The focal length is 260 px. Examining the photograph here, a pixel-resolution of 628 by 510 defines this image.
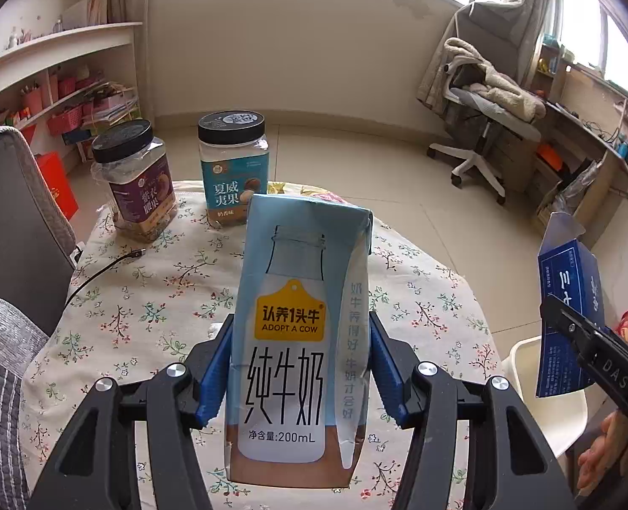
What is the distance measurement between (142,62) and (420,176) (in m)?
1.64

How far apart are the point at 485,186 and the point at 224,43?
1.71 meters

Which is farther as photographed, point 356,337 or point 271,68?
point 271,68

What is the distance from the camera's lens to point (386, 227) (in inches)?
18.74

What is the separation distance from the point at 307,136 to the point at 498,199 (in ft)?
3.77

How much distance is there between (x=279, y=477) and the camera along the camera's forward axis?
0.07 metres

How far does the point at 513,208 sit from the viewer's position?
1200 mm

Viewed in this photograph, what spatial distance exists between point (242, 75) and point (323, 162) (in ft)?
2.39

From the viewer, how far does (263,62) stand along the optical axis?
1.13 metres

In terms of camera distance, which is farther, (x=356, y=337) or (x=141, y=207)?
(x=141, y=207)

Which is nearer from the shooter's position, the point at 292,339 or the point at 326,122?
the point at 292,339

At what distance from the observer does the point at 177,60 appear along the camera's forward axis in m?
0.99

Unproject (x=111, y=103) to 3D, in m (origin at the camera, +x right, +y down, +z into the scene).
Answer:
(-0.986, -0.751, 0.820)

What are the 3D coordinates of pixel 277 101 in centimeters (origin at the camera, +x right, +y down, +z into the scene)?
(-20.4, -89.6, 132.0)

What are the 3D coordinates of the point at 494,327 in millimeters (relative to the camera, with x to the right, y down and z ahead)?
(555, 220, 632)

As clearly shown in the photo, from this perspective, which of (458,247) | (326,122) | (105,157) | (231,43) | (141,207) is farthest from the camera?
(326,122)

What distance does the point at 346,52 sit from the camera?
111.5cm

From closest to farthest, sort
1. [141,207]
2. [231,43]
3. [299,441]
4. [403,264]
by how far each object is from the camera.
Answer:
[299,441], [141,207], [403,264], [231,43]

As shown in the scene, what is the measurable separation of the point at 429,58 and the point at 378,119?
54.4 cm

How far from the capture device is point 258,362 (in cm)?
8.4

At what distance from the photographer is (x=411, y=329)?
0.30 m

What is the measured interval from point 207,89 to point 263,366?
1597mm

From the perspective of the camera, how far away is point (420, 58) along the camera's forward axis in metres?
1.12
